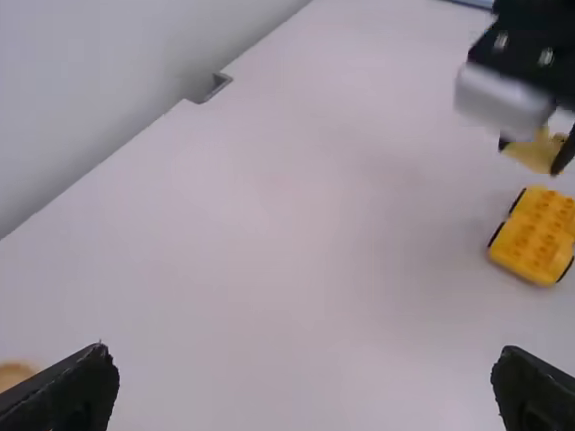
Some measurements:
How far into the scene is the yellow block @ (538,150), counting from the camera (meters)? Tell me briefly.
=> The estimated depth of the yellow block @ (538,150) from the camera is 0.255 metres.
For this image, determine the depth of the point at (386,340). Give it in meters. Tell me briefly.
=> The point at (386,340) has a depth from the camera of 0.306 metres.
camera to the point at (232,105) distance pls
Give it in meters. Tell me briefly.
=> The depth of the point at (232,105) is 0.501 metres.
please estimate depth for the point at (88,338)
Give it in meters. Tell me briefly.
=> The z-distance from the camera to the point at (88,338) is 0.335 metres.
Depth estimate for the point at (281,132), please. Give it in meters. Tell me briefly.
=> The point at (281,132) has a depth from the camera of 0.461 metres.
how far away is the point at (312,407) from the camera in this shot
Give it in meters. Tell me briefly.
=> From the lens, the point at (312,407) is about 0.283 metres away.
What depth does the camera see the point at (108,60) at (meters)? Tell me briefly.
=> The depth of the point at (108,60) is 0.445 metres.
